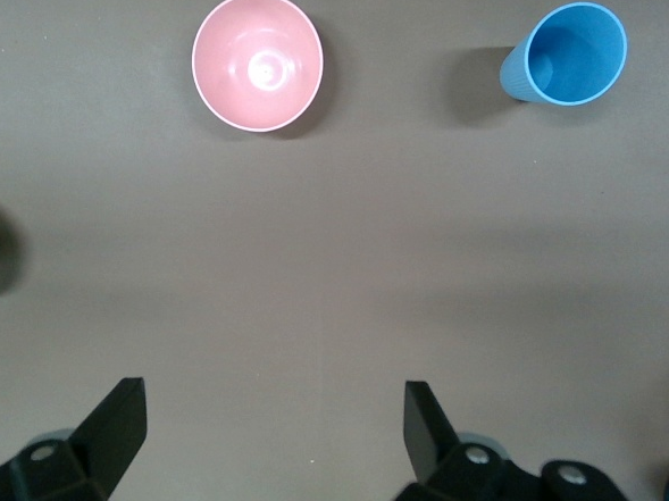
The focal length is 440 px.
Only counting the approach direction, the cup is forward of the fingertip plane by 295 millimetres.
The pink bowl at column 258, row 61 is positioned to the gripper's left.
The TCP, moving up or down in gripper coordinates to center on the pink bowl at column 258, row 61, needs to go 207 millimetres up.
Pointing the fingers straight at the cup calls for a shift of 273 millimetres to the right and 200 millimetres up.
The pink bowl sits 483 millimetres from the camera.
